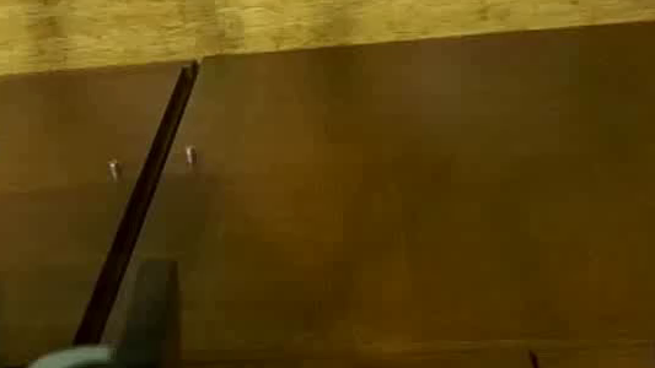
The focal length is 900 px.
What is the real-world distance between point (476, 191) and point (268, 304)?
275 millimetres

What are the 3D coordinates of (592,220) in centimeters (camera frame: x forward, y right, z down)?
(87.3, 24.8, 3.4)

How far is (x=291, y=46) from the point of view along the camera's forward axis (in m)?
1.40

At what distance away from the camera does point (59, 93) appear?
130.6 centimetres

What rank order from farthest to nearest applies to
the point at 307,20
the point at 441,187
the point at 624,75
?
the point at 307,20 → the point at 624,75 → the point at 441,187

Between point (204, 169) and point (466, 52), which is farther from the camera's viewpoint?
point (466, 52)

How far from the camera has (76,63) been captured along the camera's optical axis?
1.42 m

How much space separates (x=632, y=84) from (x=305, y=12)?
1.579 ft

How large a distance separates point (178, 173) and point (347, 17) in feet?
1.52

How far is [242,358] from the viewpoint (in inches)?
28.12

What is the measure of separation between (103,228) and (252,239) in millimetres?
163

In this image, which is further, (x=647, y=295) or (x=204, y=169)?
(x=204, y=169)

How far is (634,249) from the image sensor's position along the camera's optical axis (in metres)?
0.82

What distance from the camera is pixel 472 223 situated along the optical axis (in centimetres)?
88.2

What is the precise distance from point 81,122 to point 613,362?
776mm

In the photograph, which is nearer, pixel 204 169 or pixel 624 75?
pixel 204 169

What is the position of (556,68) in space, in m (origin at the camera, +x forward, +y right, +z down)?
(1.236, 0.302, -0.155)

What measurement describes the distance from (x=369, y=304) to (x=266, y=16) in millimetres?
717

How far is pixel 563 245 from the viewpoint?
32.89 inches

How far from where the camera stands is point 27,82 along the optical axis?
1364 millimetres

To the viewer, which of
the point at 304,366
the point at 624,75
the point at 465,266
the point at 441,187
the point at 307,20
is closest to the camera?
the point at 304,366

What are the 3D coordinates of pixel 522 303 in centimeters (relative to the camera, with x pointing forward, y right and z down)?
(75.8, 15.9, 9.9)

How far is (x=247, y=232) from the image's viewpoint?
897 mm
